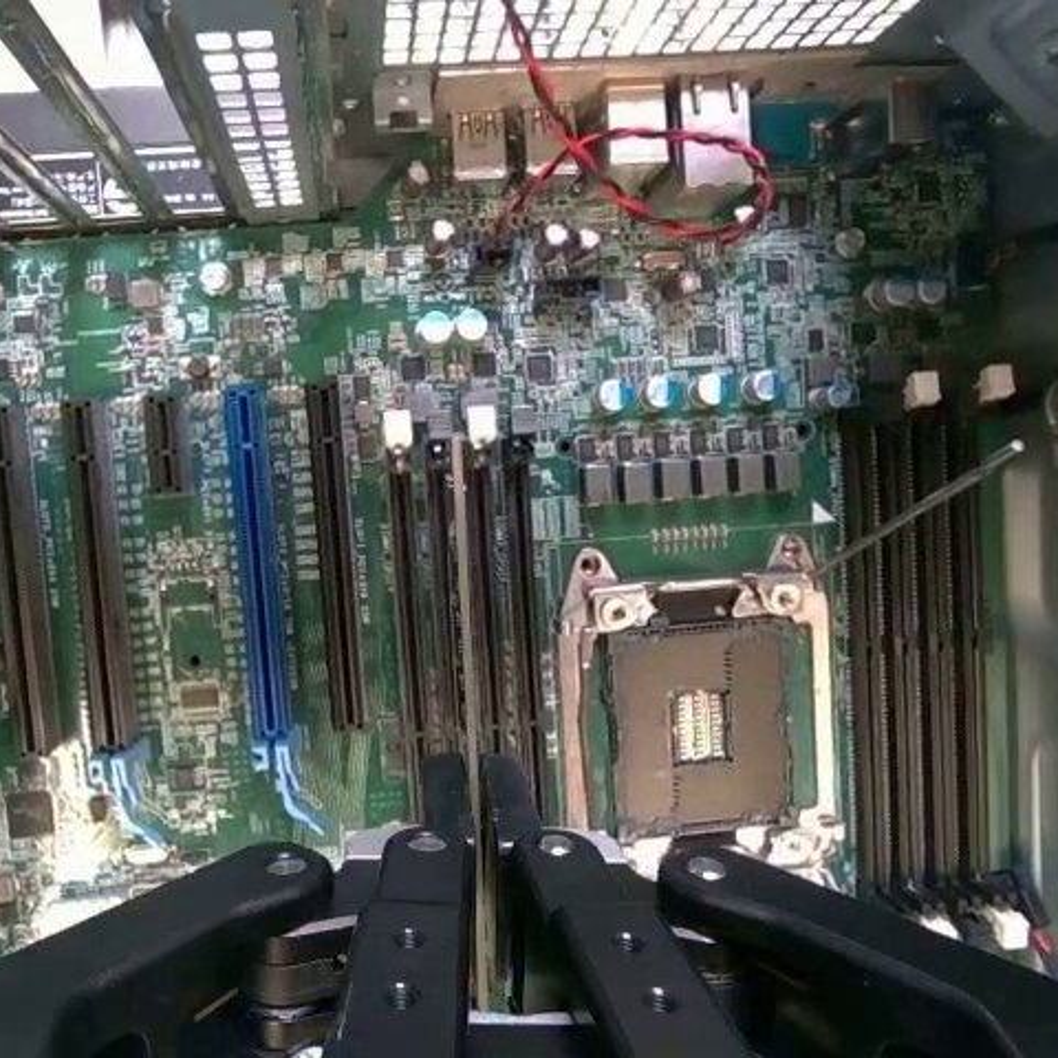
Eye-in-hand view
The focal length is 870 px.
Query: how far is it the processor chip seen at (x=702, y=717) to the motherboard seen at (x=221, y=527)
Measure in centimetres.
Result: 14.2cm
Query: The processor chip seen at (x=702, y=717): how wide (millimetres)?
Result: 48mm
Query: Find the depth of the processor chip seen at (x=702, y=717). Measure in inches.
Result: 9.5in
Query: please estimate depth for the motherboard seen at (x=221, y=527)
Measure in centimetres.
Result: 23.1cm
